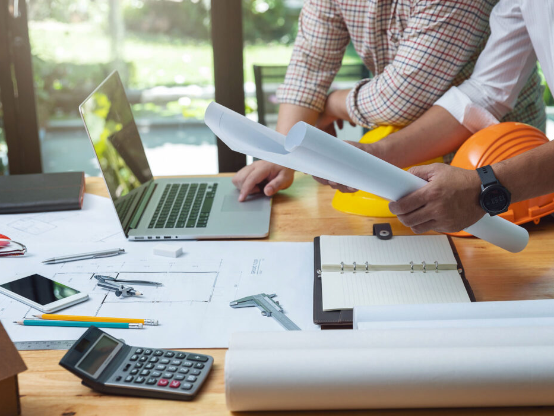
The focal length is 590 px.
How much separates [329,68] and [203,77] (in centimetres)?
116

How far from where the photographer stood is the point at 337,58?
1.49 m

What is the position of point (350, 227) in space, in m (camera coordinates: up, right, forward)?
(-0.04, 0.15, 1.15)

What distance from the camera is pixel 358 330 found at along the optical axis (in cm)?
66

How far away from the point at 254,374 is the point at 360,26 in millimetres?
1004

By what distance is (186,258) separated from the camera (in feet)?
3.37

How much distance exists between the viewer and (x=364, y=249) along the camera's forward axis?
995 mm

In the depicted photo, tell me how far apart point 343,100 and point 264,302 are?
732mm

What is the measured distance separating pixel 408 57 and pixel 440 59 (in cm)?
7

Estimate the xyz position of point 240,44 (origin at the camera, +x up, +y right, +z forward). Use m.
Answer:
(0.64, -0.14, 2.32)

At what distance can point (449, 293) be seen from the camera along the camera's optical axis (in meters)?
0.85

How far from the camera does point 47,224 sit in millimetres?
1209

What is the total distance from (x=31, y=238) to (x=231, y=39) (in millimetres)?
1405

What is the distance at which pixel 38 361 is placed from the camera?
737 millimetres

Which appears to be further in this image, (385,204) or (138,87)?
(138,87)

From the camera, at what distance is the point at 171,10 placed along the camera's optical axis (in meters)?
2.46

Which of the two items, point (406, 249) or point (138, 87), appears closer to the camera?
point (406, 249)

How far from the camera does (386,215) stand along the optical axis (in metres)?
1.19

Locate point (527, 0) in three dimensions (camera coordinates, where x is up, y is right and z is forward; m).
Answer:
(0.39, 0.47, 1.08)

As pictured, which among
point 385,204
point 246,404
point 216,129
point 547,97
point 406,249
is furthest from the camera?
point 547,97

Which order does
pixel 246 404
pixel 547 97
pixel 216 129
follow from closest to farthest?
pixel 246 404, pixel 216 129, pixel 547 97

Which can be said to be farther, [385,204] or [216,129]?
[385,204]

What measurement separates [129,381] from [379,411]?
276 mm
